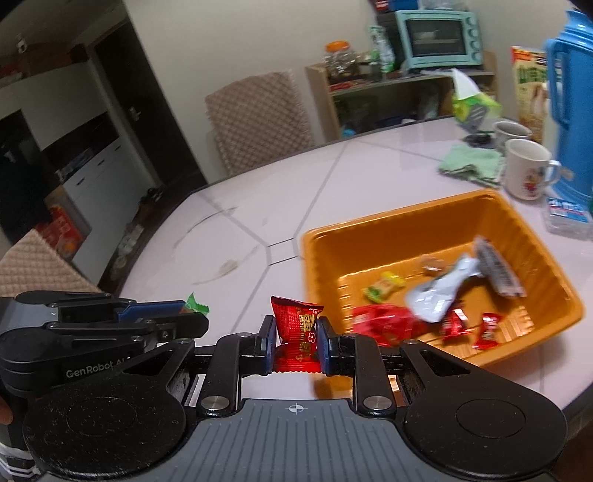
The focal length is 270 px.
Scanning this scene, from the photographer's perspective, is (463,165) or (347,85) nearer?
(463,165)

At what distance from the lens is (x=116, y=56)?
1.941 meters

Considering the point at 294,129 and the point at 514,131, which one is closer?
the point at 514,131

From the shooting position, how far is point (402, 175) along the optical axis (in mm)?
499

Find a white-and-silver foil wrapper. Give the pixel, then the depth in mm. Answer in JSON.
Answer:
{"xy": [441, 289], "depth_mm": 272}

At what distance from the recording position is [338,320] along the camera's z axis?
0.301 meters

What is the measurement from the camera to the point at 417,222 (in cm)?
32.2

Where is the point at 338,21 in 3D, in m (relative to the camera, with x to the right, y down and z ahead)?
(0.218, -1.190, 1.018)

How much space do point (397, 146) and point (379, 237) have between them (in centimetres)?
37.6

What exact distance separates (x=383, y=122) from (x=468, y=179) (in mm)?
1045

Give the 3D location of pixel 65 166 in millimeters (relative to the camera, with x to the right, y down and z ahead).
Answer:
(-2070, -807, 1739)

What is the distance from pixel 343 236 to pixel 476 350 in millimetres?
207

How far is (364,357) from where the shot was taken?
0.263 feet

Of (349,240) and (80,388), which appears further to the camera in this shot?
(349,240)

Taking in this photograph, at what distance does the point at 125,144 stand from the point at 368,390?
11.322 ft

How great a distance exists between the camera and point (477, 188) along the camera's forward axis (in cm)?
40.8

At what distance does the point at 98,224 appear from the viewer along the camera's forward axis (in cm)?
200.2

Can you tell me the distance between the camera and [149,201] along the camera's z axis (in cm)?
273.2
